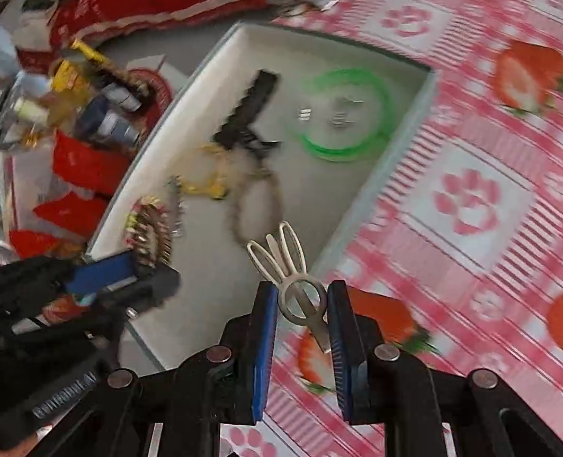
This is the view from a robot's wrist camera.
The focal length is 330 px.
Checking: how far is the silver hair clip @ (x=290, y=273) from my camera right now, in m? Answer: Measured from the camera, the silver hair clip @ (x=290, y=273) is 0.131 meters away.
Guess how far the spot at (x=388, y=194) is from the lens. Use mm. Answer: The z-distance from the camera to the spot at (x=388, y=194) is 213 millimeters.
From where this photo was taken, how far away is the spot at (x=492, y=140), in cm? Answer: The camera sees the spot at (x=492, y=140) at a depth of 18.5 centimeters.
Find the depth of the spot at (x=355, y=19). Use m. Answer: The spot at (x=355, y=19) has a depth from the camera of 0.261 meters.
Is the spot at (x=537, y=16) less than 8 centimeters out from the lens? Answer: No
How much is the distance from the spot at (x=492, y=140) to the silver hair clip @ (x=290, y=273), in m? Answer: The distance of the spot at (x=492, y=140) from the silver hair clip @ (x=290, y=273) is about 0.171 meters.
